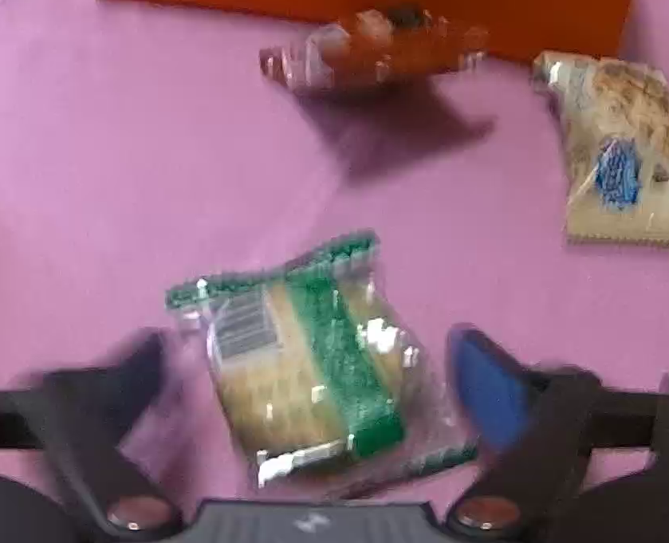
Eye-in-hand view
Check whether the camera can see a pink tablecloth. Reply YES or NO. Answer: YES.
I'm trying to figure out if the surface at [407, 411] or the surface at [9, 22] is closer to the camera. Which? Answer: The surface at [407, 411].
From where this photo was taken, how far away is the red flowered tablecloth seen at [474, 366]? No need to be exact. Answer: I can't tell, because I don't see any red flowered tablecloth.
